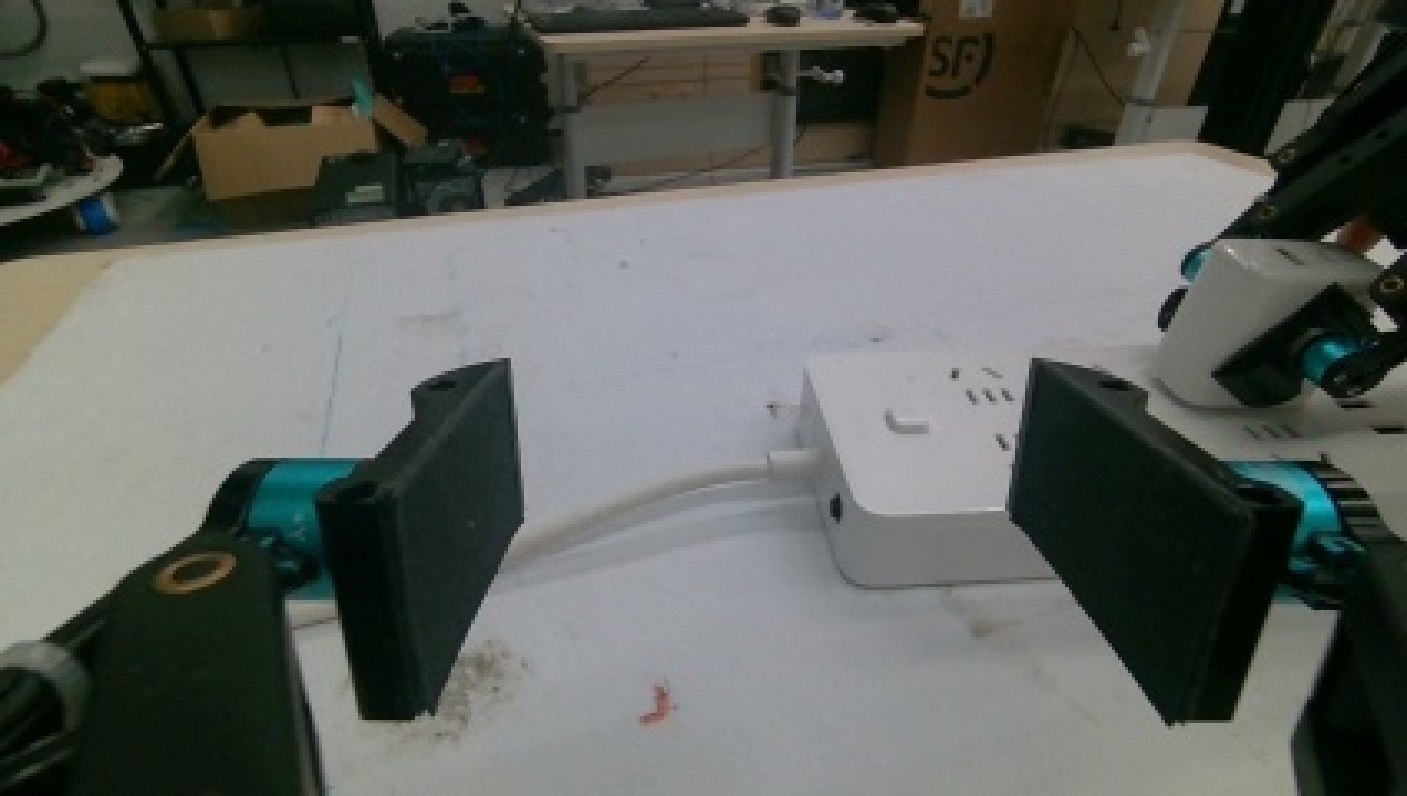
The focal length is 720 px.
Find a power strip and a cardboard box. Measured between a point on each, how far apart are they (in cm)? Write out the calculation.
Power strip: pixel (910, 412), depth ≈ 23.4 cm
Cardboard box: pixel (970, 77), depth ≈ 245.8 cm
Gap in the image plane ≈ 139.1 cm
Depth gap = 245.8 − 23.4 = 222.4 cm
Distance = √(gap in the image plane² + depth gap²) = √(139.1² + 222.4²) = 262.3 cm
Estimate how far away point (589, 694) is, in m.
0.19
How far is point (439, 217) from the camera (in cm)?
46.9
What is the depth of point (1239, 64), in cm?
123.4
